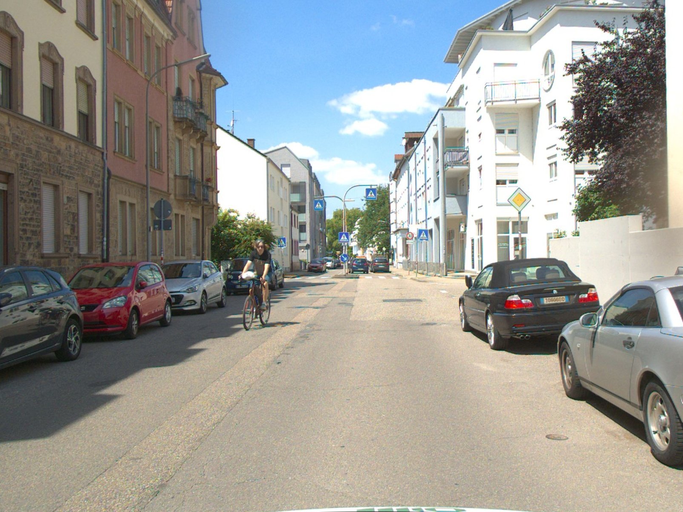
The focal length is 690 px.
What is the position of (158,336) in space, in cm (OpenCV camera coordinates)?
(-370, 154, 1416)

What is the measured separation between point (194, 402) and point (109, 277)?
830 cm

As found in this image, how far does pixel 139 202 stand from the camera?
86.8ft

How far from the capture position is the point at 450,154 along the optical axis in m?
44.1

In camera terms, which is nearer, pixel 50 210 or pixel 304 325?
pixel 304 325

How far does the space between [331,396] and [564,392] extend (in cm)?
259

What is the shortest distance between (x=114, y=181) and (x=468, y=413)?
19.8 m

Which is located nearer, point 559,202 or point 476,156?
point 559,202

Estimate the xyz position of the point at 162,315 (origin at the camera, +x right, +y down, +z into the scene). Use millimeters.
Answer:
(-3993, 1276, 15617)

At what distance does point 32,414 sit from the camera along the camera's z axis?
7044 mm

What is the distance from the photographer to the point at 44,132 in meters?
18.8

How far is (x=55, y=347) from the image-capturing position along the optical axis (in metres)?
10.4

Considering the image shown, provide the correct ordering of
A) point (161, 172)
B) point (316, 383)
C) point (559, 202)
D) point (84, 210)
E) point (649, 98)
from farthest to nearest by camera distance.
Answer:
point (559, 202), point (161, 172), point (84, 210), point (649, 98), point (316, 383)

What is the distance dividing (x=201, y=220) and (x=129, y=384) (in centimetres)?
2823

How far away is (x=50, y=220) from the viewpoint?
1943 cm

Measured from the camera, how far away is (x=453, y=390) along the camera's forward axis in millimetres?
7743

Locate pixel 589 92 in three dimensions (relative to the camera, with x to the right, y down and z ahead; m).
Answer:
(6.99, -4.38, 19.07)

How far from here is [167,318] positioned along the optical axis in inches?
630

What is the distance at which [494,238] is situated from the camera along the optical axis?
129 feet

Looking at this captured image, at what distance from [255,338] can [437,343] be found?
3.40 m

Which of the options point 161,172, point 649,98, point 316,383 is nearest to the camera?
point 316,383

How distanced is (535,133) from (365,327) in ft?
92.2

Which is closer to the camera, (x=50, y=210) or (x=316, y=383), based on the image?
(x=316, y=383)
